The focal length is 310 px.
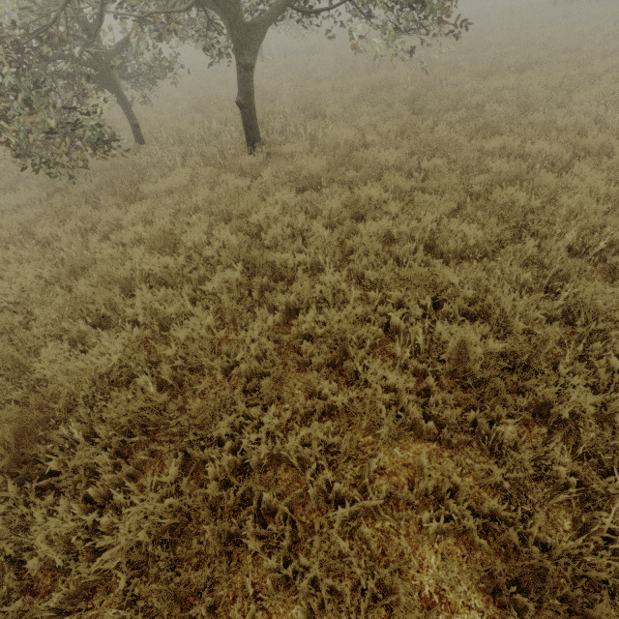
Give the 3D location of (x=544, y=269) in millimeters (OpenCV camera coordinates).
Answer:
(3111, -532, 4105)

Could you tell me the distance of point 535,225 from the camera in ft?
15.0

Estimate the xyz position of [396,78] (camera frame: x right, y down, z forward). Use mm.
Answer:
(3496, -9316, 12500)

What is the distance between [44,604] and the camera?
7.28 feet

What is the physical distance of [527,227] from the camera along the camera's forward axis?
4.64 metres

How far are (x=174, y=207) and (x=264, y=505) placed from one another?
19.7ft

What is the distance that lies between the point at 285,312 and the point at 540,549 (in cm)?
325

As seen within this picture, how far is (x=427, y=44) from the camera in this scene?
26.0ft

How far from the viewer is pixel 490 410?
292 cm

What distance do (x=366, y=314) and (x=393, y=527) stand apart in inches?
86.6

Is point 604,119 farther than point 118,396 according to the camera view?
Yes

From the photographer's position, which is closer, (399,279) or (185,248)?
(399,279)

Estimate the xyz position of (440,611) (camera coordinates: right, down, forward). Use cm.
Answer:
(91, 209, 214)

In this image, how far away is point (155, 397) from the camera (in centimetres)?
294

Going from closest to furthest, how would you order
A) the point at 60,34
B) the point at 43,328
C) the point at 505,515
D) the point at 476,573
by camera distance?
the point at 476,573 → the point at 505,515 → the point at 43,328 → the point at 60,34

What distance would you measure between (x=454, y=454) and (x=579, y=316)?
2.27m

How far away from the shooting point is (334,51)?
65.6 ft

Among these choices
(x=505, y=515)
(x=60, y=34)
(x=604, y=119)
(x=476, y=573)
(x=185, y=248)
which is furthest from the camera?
(x=604, y=119)

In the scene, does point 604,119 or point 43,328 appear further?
point 604,119

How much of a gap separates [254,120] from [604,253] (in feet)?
24.2

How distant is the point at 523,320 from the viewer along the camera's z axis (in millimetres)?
3359

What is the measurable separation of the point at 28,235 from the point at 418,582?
8518 mm
